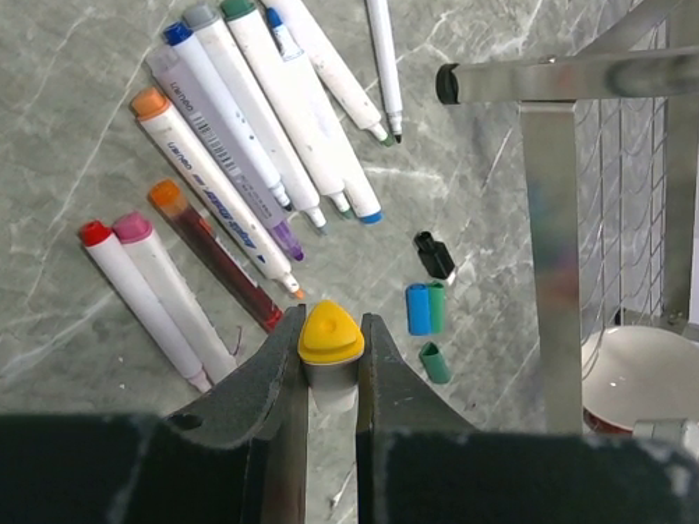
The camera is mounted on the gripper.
Tell me how far into the scene the spot at column 204, row 351 sits, measured from the camera.

About 0.223 m.

In the actual world, the spot at column 380, row 333 is how far from the red bowl seen at column 650, row 382?

Roughly 0.425 m in a straight line.

How far is the spot at column 456, row 371 away from the spot at column 322, row 378?

Close to 0.278 m.

